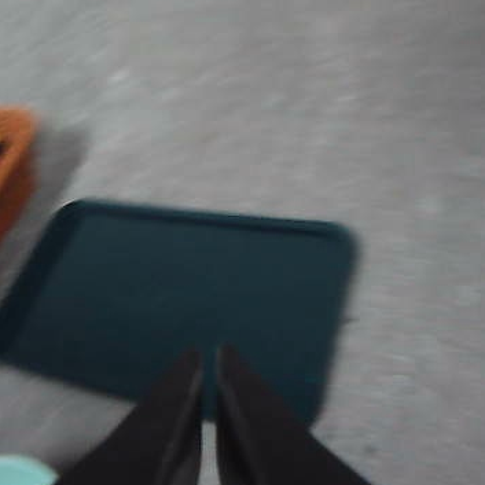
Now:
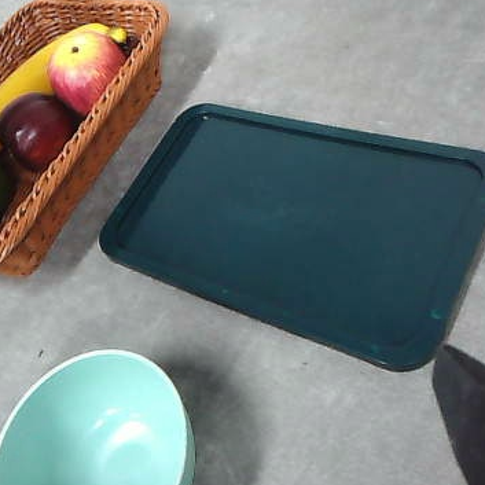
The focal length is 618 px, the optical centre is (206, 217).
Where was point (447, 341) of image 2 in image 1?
[323, 404]
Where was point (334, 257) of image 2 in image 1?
[216, 333]
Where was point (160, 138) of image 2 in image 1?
[38, 237]
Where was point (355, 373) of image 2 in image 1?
hidden
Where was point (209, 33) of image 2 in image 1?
[79, 134]
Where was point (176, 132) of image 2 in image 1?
[55, 229]
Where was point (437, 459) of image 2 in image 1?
out of view
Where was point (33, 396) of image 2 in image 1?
out of view
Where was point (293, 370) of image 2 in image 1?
hidden
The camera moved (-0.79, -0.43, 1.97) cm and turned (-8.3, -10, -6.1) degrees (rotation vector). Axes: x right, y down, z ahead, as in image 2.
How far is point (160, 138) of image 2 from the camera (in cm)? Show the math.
Same point in image 1: (38, 237)
Lens distortion: small
With the camera's turn undone = (38, 237) rotated by (8.3, 10, 6.1) degrees = (152, 136)
Shift in x = 152 − 160 = -8 px, too small to triangulate
Depth by eye ≈ 54.6 cm
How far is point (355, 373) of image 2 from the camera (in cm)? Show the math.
Same point in image 1: hidden, so can't triangulate
Depth by eye ≈ 36.9 cm
